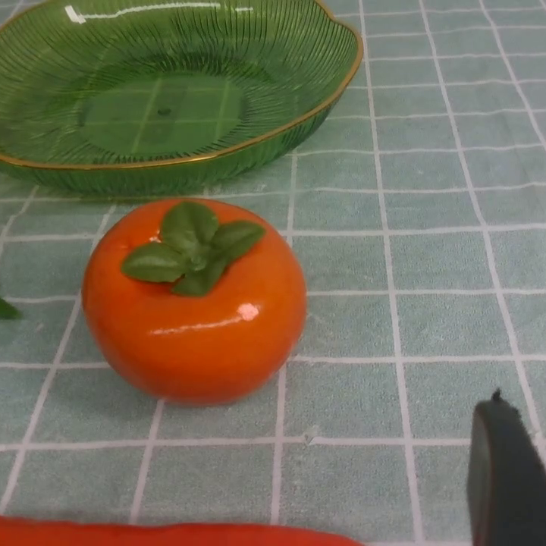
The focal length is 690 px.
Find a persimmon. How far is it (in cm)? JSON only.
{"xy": [193, 303], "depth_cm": 24.1}
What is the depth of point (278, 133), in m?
0.35
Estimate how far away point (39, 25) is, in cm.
46.6
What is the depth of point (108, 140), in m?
0.43
